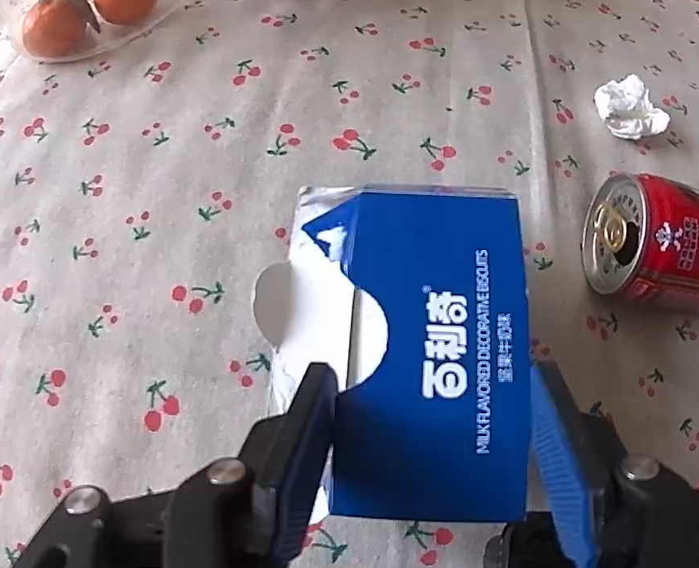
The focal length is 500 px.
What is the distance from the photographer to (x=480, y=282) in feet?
0.407

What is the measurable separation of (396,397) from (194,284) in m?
0.095

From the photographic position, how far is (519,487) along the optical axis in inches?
4.11

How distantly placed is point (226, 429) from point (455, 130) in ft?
0.506

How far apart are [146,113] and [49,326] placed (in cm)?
10.3

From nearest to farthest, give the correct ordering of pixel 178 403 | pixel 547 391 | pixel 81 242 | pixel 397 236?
pixel 547 391 < pixel 397 236 < pixel 178 403 < pixel 81 242

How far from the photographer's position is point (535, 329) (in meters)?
0.174

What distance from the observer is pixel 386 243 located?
131mm

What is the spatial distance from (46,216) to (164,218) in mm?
58

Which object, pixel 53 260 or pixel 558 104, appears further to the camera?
pixel 558 104

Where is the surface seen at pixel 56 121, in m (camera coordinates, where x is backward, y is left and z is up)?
(-0.203, 0.146, 0.074)

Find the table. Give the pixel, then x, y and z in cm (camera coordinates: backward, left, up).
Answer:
(128,228), at (-18.4, 8.9, 2.0)

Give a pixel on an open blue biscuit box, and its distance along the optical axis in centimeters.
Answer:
(427, 325), 12.0 centimeters

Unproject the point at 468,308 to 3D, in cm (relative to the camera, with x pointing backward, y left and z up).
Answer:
(-12.1, -2.9, -0.6)

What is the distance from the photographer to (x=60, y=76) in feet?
0.704

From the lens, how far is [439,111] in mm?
213

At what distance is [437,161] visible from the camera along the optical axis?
0.203m

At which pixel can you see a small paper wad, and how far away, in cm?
(629,108), 20.7 cm

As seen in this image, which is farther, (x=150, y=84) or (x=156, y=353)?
(x=150, y=84)

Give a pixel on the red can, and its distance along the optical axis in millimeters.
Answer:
(690, 256), 146 millimeters

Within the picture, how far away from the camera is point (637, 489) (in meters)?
0.066
